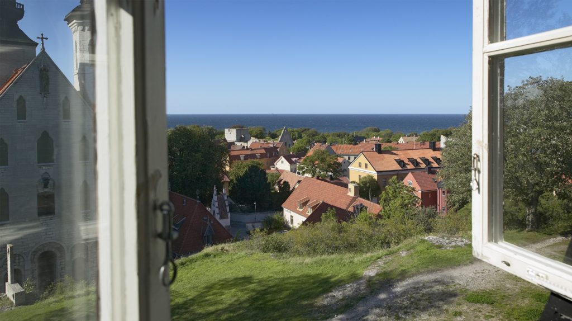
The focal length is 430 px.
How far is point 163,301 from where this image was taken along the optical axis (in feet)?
2.18

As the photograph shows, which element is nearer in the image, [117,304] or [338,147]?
[117,304]

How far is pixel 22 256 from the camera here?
0.74 m

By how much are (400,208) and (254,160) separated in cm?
1520

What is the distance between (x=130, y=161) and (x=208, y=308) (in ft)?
16.5

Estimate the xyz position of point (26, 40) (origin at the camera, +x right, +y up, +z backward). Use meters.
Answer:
(-0.45, 0.21, -0.74)

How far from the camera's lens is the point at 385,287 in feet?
14.0

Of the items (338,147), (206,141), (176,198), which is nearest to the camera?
(176,198)

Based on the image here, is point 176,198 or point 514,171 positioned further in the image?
point 176,198

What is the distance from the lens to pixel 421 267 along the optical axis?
179 inches

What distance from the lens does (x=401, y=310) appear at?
11.1 feet

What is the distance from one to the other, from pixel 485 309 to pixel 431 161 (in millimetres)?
20548

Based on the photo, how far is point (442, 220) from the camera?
848cm

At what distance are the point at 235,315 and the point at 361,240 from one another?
346 cm

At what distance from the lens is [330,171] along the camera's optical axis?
78.7 ft

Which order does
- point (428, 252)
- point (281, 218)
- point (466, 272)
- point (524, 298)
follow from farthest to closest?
point (281, 218)
point (428, 252)
point (466, 272)
point (524, 298)

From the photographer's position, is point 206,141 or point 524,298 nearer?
point 524,298

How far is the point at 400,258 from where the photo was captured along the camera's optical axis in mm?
5316

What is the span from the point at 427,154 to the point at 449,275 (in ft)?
67.4

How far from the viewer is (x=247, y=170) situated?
64.3 feet

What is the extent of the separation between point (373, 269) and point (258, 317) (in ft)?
4.96

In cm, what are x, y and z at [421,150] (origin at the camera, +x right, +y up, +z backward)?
(753, 54, -2370)

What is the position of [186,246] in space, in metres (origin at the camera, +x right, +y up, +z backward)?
(-2.61, -2.26, -11.23)
